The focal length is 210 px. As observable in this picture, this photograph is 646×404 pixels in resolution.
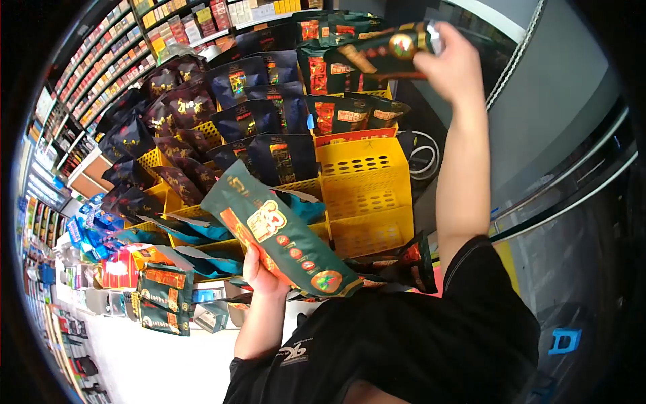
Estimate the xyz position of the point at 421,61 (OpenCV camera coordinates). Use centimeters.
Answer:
(10.9, -18.0, 18.1)

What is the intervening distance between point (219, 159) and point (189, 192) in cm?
14.7

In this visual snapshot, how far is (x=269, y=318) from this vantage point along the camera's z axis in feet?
1.047

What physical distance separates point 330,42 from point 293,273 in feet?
1.751

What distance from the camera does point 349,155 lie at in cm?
62.0

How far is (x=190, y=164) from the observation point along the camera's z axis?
437 millimetres

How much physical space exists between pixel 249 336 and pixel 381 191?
1.860 feet

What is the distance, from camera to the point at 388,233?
0.690 metres

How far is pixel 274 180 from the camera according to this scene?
52.3cm

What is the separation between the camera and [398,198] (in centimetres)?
65.9

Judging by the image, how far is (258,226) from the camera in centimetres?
22.8

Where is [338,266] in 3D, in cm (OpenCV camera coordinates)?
(0.9, 6.9, 25.3)

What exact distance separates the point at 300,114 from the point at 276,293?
1.408ft

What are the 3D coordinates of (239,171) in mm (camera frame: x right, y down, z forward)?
(-83, -36, 172)

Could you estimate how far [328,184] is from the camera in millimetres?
575

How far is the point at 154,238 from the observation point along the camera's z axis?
0.488 meters

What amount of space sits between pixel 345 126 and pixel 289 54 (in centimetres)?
24.3
